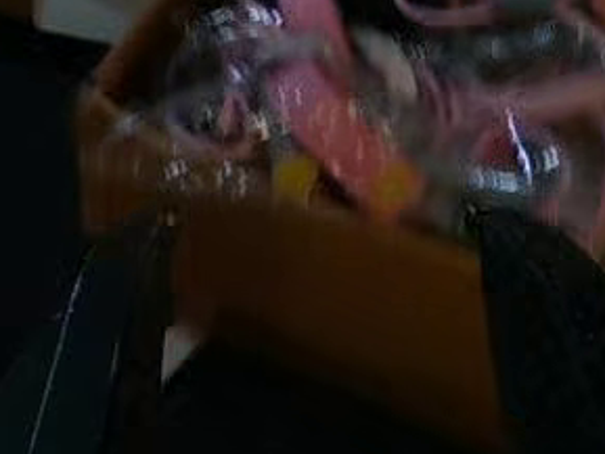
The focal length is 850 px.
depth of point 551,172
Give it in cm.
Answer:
64.0 centimetres.
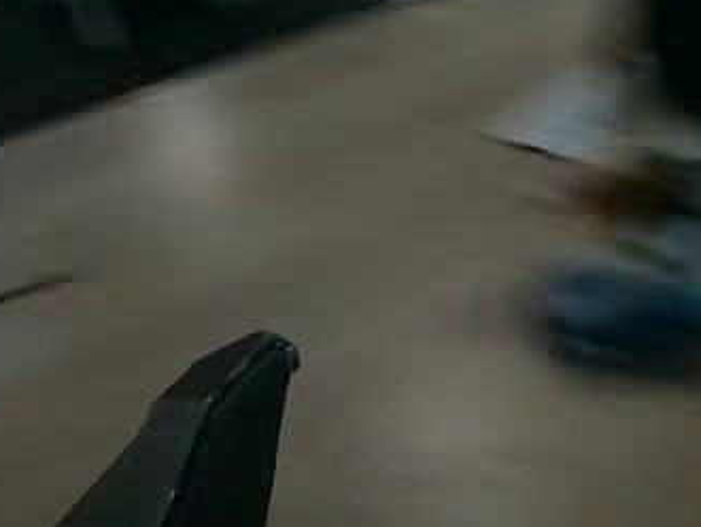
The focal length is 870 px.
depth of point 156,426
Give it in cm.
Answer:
8.6 centimetres.
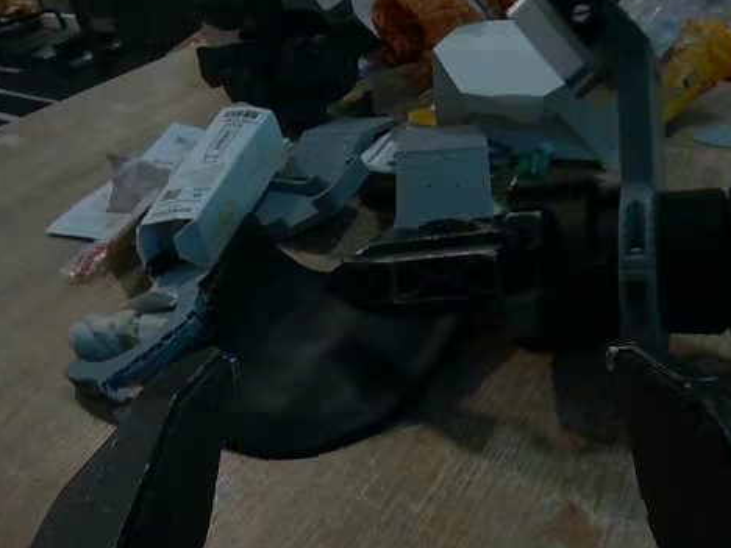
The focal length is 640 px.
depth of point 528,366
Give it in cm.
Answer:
22.8 centimetres.
